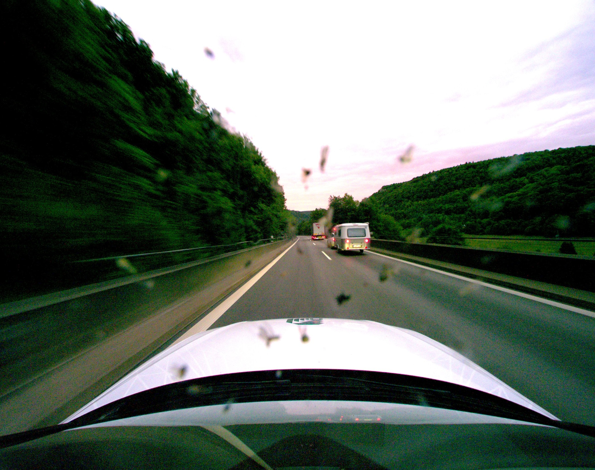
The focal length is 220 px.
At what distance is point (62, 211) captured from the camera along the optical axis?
215 inches

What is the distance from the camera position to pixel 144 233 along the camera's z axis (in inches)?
347

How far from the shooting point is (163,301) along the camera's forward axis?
14.0 feet

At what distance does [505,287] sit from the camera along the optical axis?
585 centimetres

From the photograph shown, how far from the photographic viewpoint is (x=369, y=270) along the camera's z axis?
350 inches

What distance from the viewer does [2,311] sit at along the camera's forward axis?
2.10 metres

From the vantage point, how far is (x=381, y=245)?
17758mm

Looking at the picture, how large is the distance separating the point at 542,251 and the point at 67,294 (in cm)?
995

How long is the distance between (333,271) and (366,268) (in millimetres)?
1679

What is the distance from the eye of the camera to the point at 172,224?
1072cm

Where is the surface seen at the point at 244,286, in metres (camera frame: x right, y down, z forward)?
(-1.70, 1.56, 6.68)

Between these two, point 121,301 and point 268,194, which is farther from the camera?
point 268,194

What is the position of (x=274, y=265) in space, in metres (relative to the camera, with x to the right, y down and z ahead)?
(-1.38, 1.59, 11.20)

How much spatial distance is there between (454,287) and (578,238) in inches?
108

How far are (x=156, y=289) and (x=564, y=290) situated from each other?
337 inches

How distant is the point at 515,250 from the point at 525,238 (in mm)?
440

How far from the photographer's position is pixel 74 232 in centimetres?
666

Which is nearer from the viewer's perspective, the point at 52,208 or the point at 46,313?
the point at 46,313

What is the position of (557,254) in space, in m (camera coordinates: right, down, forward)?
(6.37, 0.51, 5.55)

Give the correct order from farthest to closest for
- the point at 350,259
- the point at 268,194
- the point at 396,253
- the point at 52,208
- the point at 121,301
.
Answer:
1. the point at 268,194
2. the point at 396,253
3. the point at 350,259
4. the point at 52,208
5. the point at 121,301

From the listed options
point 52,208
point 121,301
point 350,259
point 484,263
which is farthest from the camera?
point 350,259

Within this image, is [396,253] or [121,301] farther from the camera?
[396,253]

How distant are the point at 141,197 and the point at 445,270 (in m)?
14.1
